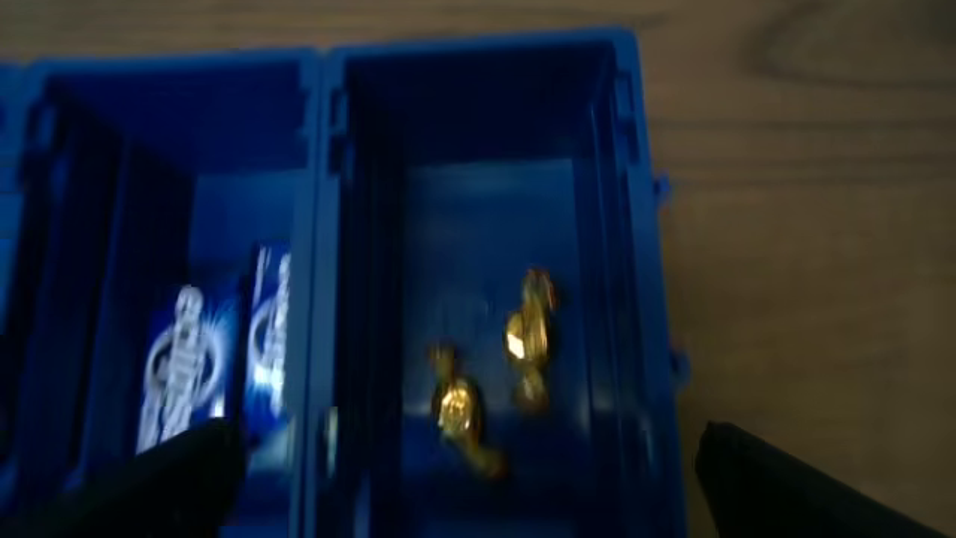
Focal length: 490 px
Operator: How far does the hand have to reach forward to get level with the blue three-compartment tray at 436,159? Use inches. Tell me briefly.
Robot: 5.8 inches ahead.
Operator: How much should the claw move across and up or down to aim at the blue three-compartment tray? Use inches. Use a full sentence.
Robot: The offset is 0.8 inches to the left and 0.6 inches up.
Operator: Say how far the tool tip is from the gold candy at 456,402. Use inches. Tell me briefly.
Robot: Something like 4.1 inches.
